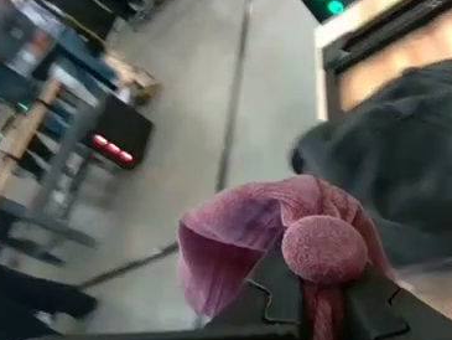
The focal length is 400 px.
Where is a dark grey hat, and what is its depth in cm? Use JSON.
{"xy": [432, 147], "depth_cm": 32.3}
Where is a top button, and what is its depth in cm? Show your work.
Position in the image: (323, 248)
Edges: (286, 262), (361, 237)
Size in the image = √((361 − 286)² + (262 − 237)²) = 79 px
Physical size ≈ 1.7 cm
Distance = focal length × physical size / size in the image = 400 × 1.7 / 79 = 8.6 cm
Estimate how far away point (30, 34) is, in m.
3.436
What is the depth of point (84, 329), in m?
2.630
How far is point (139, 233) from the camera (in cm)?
277.6
